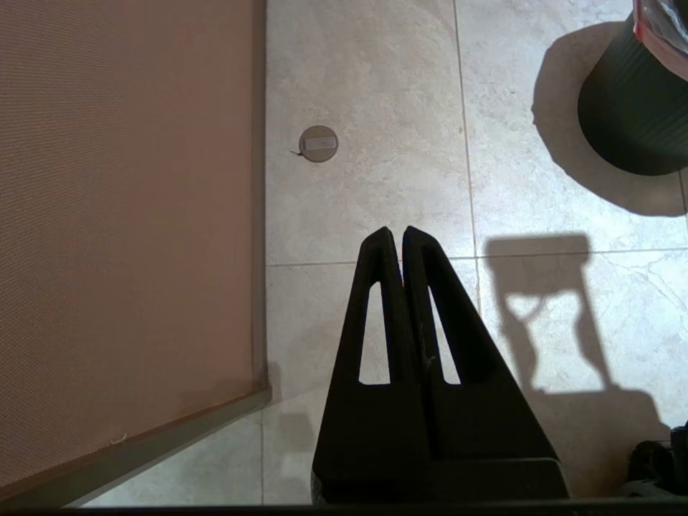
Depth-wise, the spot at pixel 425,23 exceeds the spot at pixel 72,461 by 51 centimetres.
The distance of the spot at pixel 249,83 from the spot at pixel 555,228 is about 48 centimetres.
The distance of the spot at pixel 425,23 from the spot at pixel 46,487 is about 77 centimetres.
